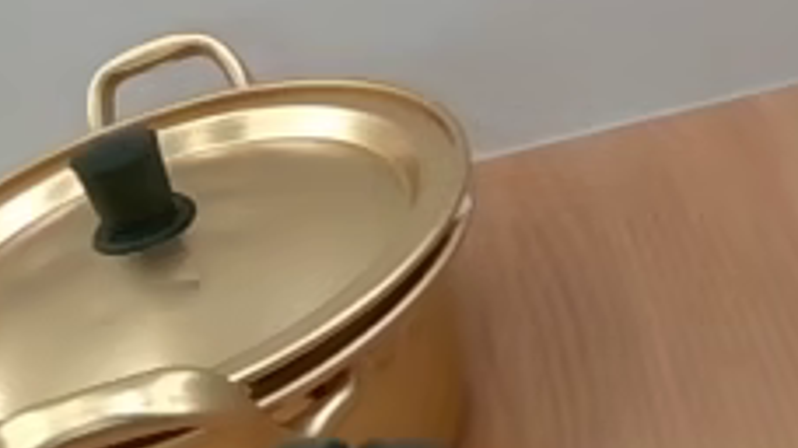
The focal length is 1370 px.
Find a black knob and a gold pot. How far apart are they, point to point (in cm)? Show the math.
Black knob: pixel (124, 173), depth ≈ 33.9 cm
Gold pot: pixel (204, 288), depth ≈ 32.0 cm
Difference in the image plane ≈ 3.6 cm
Depth difference = 33.9 - 32.0 = 1.9 cm
Straight-line distance = √(difference in the image plane² + depth difference²) = √(3.6² + 1.9²) = 4.1 cm
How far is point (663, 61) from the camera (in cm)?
49.7
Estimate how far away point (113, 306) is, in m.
0.325
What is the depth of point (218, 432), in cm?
28.6
